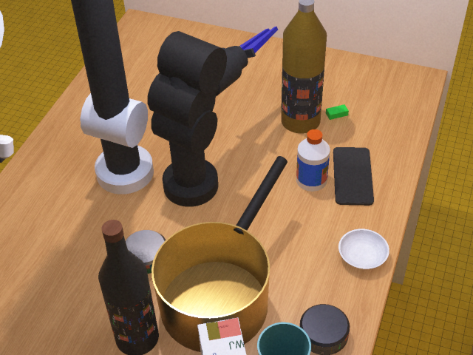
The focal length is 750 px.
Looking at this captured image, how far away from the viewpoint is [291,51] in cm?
150.6

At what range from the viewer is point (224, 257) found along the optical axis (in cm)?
140.7

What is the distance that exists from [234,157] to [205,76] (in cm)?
32.2

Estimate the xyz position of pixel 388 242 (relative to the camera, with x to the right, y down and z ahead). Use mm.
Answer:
(291, 124, 1446)

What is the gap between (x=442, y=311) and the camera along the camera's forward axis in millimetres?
2353

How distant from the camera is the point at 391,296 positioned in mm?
2397

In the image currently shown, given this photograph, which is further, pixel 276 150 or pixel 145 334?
pixel 276 150

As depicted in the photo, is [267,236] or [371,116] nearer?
[267,236]

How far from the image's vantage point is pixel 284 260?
142.3cm

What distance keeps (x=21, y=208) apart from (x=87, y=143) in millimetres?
216

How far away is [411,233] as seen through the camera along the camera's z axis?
2.238m

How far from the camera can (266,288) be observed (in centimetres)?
125.8

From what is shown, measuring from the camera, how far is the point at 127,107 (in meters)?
1.425

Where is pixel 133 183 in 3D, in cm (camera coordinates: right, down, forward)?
(-20.9, 1.3, 152.8)

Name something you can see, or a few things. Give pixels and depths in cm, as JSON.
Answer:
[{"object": "phone", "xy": [352, 176], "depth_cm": 155.4}, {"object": "block", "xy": [337, 112], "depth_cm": 167.7}]

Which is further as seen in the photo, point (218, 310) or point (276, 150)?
point (276, 150)

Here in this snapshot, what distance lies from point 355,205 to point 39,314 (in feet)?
2.103

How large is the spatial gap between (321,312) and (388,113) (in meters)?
0.576
